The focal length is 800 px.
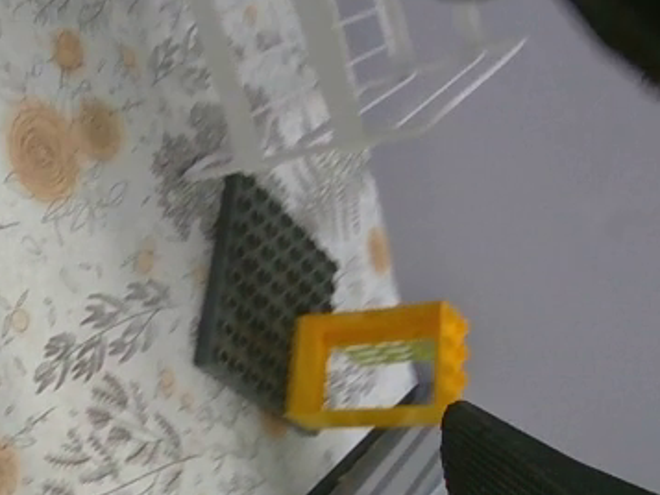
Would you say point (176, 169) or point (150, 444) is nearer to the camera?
point (150, 444)

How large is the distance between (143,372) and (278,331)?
0.393ft

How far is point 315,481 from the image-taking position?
0.517 m

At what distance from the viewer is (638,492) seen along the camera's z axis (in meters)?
0.103

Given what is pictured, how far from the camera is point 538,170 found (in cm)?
71.2

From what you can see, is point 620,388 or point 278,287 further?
point 620,388

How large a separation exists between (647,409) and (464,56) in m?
0.351

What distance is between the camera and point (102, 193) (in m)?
0.372

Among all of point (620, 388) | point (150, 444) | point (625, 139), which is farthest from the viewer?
point (620, 388)

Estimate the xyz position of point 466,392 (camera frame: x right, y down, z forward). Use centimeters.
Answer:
(12.8, 13.9, 77.6)

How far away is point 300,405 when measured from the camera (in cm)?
48.0

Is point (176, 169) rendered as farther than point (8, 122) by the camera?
Yes

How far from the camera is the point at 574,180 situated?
0.704 m

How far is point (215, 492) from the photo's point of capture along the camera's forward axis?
0.416m

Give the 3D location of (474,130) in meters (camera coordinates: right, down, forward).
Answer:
(0.121, -0.100, 0.723)

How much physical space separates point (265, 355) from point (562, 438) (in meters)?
0.398

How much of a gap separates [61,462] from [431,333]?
0.753 ft

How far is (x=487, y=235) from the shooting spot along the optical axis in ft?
2.420

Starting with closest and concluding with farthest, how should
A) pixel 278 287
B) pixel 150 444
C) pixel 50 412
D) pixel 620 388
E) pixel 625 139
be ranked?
pixel 50 412, pixel 150 444, pixel 278 287, pixel 625 139, pixel 620 388

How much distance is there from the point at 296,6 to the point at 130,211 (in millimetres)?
125

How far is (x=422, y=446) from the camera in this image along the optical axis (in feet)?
2.265

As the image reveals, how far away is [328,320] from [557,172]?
0.297 metres

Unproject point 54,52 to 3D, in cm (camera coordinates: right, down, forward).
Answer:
(-12.7, -9.0, 35.8)
